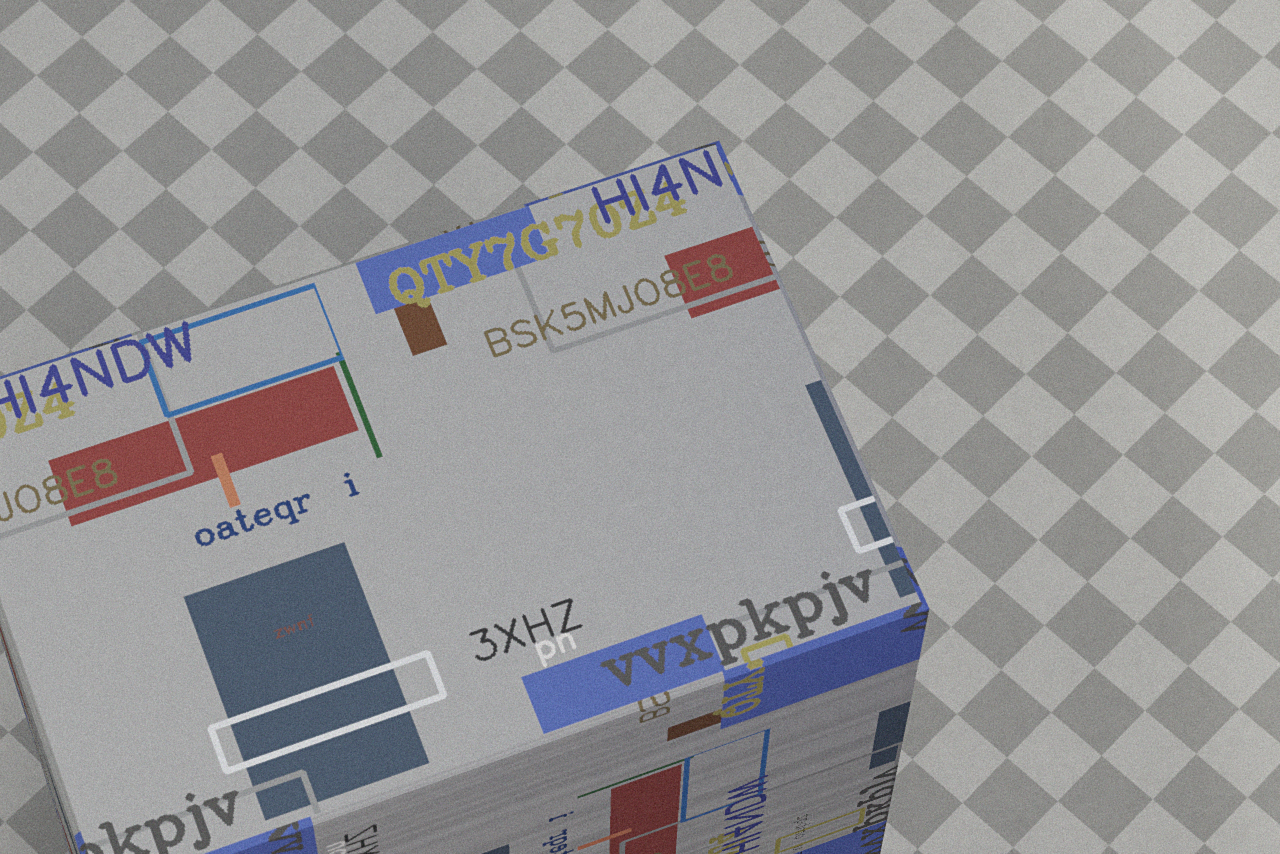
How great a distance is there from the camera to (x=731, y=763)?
47.5 centimetres

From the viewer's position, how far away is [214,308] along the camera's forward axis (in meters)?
0.468

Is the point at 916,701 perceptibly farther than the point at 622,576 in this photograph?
Yes

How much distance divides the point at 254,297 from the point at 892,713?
0.088 m

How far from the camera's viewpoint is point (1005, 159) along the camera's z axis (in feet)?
2.192

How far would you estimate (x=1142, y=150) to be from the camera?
26.35 inches

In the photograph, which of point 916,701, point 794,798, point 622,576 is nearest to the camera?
point 622,576

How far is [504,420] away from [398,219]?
20.3cm

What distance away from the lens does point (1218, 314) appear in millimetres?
656

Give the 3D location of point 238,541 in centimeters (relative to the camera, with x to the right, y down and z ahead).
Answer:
(-4.4, 1.3, 45.5)

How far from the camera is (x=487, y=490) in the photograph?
459 millimetres

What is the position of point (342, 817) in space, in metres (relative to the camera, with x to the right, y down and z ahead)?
(-0.032, 0.042, 0.443)

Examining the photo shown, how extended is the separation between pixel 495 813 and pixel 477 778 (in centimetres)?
1.3

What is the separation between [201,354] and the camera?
1.527ft

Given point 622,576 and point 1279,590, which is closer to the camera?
point 622,576

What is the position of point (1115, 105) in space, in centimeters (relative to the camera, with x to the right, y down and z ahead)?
(7.8, -5.2, 67.3)

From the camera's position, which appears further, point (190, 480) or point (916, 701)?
point (916, 701)

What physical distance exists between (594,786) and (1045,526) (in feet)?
0.624

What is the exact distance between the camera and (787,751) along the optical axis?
47.8 centimetres

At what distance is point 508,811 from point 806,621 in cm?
4.0

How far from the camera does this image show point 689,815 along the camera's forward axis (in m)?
0.485

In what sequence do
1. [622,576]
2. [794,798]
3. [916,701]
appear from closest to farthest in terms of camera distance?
[622,576] < [794,798] < [916,701]
